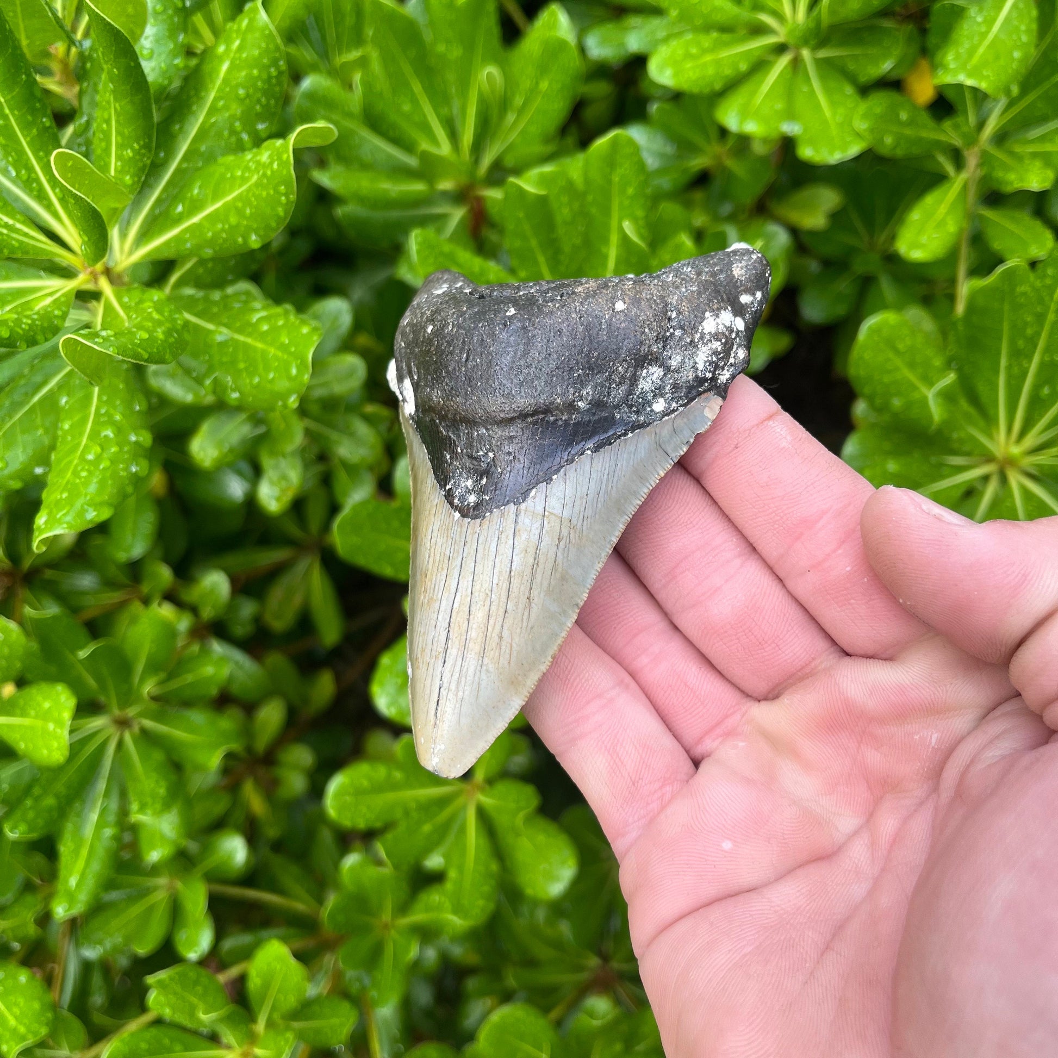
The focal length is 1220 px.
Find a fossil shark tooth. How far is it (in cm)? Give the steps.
Location: (542, 460)
Edges: (419, 757), (682, 261)
Span in pixels = sqrt((682 - 419)**2 + (757 - 261)**2) = 561 px
Physical span ~ 11.4 cm
Distance from the camera = focal length * physical span / span in pixels = 1220 * 11.4 / 561 = 24.8 cm
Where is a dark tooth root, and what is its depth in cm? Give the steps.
Location: (566, 367)
Edges: (411, 418), (766, 297)
Span in pixels = sqrt((766 - 411)**2 + (418 - 297)**2) = 375 px
Physical span ~ 7.6 cm
Distance from the camera = focal length * physical span / span in pixels = 1220 * 7.6 / 375 = 24.7 cm
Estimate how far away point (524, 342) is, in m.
0.24
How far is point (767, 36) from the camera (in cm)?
26.4
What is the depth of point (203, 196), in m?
0.24
